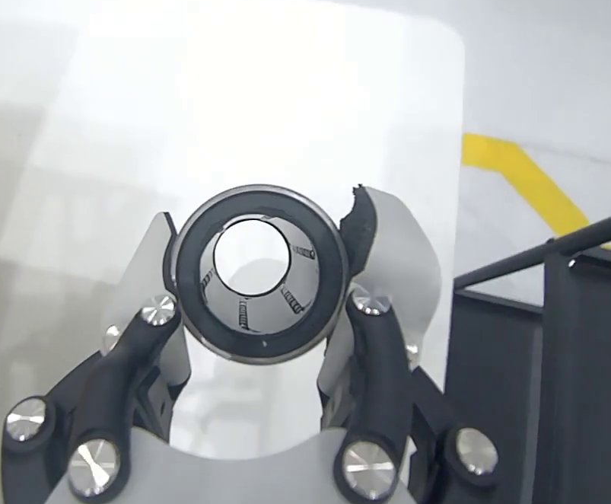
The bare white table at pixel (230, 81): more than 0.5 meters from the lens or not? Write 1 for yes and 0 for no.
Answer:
0
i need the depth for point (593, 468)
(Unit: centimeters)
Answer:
Maybe 45.5 centimeters.
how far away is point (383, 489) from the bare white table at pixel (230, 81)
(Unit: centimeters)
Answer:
Around 28.1 centimeters, point to point.
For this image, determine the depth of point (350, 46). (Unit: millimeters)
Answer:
About 288 millimeters from the camera.
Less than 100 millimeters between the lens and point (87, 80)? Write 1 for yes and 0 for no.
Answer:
0
